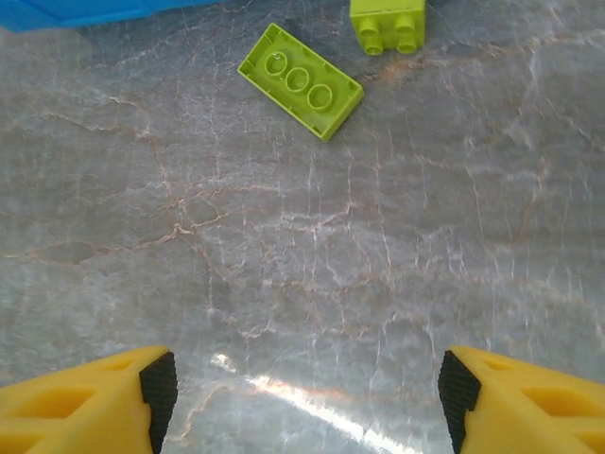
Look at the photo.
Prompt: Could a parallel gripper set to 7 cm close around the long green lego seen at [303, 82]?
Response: yes

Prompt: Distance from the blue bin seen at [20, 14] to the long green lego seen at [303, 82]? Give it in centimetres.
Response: The distance is about 17.9 cm.

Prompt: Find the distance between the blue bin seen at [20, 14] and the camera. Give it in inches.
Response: The camera is 8.6 in from the blue bin seen at [20, 14].

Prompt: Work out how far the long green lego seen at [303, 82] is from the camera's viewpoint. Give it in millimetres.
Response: 193 mm.

